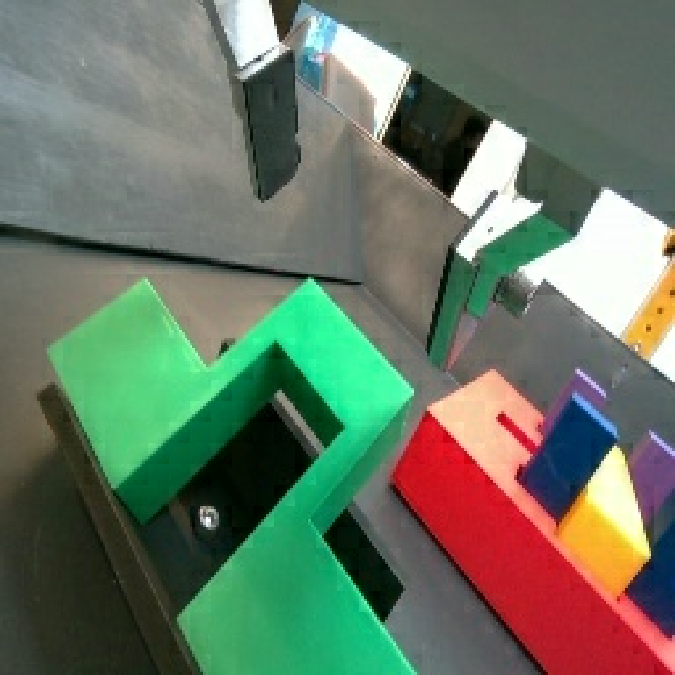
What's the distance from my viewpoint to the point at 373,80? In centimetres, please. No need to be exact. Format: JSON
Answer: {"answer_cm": 188}
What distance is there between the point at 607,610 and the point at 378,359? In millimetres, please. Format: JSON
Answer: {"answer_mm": 182}
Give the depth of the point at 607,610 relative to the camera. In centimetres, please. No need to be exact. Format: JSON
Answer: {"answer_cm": 23}
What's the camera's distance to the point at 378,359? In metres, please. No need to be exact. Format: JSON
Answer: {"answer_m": 0.17}
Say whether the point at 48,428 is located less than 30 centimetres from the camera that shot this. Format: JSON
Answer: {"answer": true}
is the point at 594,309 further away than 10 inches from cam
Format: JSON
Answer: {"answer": true}
